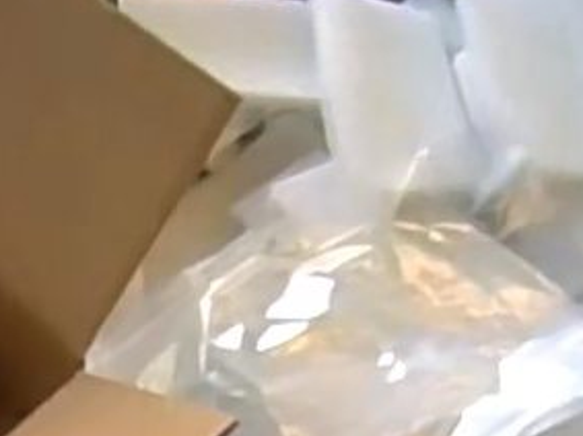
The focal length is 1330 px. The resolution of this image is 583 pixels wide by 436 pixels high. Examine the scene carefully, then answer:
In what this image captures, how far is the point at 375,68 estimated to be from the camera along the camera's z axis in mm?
622

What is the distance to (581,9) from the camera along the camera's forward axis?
0.60 meters

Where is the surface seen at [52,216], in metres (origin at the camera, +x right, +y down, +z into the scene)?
(-0.086, 0.000, 0.478)

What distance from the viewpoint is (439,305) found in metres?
0.56

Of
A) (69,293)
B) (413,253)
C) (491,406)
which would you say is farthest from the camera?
(413,253)

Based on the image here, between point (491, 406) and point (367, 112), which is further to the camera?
point (367, 112)

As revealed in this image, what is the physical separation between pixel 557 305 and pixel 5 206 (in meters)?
0.24

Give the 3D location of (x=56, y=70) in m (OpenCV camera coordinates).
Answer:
(-0.085, -0.053, 0.477)

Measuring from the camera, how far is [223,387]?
1.647 ft

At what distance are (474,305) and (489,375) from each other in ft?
0.12

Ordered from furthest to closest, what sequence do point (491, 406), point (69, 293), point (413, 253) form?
point (413, 253), point (491, 406), point (69, 293)

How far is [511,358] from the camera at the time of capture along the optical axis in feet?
1.79

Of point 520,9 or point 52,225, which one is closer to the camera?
point 52,225

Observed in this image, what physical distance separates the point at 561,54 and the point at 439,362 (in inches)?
6.07

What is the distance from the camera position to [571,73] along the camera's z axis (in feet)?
1.94

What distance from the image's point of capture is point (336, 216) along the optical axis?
59.0 centimetres

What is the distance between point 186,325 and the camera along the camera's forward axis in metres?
0.53

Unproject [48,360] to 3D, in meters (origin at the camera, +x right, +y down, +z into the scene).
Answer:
(-0.087, 0.051, 0.475)

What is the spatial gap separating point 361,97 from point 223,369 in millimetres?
159

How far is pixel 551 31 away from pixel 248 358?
208 mm

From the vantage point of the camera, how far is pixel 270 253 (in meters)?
0.56

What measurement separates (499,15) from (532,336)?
0.505 ft

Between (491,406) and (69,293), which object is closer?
(69,293)
